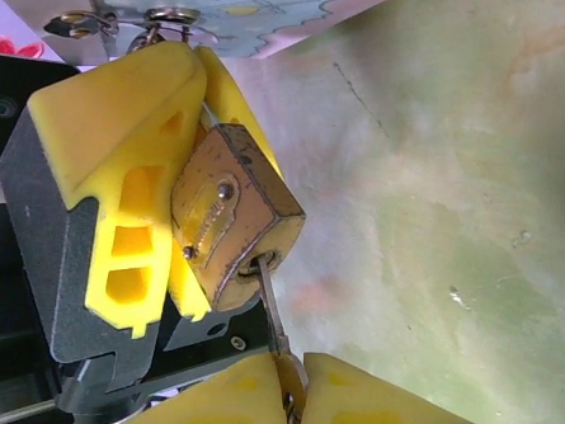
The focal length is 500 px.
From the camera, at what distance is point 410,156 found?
115 mm

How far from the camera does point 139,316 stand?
4.51 inches

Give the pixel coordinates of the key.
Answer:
(271, 309)

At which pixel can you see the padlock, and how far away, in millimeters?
(234,216), 94 millimeters

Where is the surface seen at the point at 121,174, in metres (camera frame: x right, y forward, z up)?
(-0.031, 0.096, 0.007)

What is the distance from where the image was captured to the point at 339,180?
158mm

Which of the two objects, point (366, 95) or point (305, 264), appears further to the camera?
point (305, 264)

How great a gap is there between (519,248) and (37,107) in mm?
100

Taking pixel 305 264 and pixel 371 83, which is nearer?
pixel 371 83

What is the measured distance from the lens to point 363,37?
0.422 ft

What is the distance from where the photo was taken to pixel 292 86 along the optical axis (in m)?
0.189

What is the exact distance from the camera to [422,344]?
0.123m

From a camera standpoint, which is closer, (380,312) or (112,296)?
(112,296)

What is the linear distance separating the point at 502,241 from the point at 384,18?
0.061 m

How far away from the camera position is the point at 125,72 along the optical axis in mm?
103

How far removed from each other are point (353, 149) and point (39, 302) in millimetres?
91

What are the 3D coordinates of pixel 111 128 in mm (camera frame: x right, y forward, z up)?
(-34, 96, 16)

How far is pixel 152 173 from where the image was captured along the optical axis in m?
0.102

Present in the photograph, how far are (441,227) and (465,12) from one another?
0.045 meters
